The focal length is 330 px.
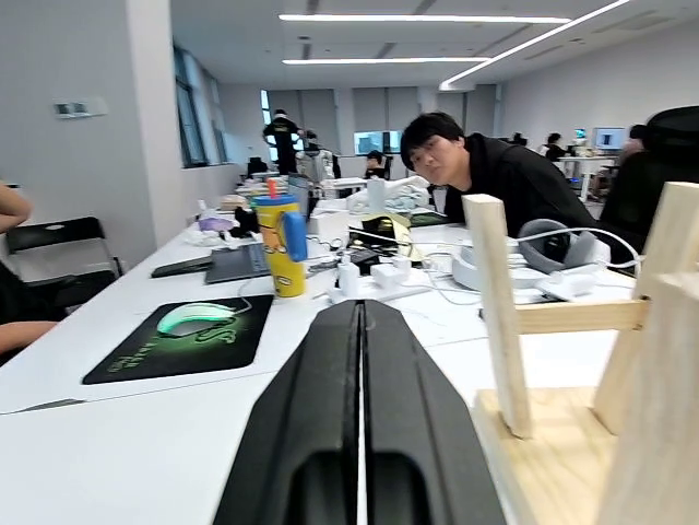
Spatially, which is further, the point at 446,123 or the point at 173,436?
the point at 446,123

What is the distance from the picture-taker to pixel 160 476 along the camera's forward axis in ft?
1.043

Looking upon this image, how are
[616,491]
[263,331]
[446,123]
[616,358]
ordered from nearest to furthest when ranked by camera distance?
1. [616,491]
2. [616,358]
3. [263,331]
4. [446,123]

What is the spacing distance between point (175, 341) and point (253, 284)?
0.850 ft

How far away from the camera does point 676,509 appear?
0.473 ft

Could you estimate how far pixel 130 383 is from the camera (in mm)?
461

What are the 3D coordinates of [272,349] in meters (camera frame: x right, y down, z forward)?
(-0.133, 0.098, 0.523)

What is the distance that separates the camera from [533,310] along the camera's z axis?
0.220 m

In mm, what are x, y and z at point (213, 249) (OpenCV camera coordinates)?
(-484, -126, 1119)

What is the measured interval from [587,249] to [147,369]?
80.4cm

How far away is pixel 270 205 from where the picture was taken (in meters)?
0.647

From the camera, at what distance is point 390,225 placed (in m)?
1.075

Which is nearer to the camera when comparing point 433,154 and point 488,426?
point 488,426

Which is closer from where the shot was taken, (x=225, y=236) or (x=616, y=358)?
(x=616, y=358)

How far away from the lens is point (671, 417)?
0.147 m

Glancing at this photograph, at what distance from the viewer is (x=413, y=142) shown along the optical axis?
3.643 ft

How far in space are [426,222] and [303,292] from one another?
2.538 feet

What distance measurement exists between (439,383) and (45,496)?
1.385ft

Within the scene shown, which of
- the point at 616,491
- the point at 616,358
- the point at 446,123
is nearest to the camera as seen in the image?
the point at 616,491

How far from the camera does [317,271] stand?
2.849ft

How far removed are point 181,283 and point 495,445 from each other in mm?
806

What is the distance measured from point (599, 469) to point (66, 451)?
0.493 metres

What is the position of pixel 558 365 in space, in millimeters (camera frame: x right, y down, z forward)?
(265, 103, 436)
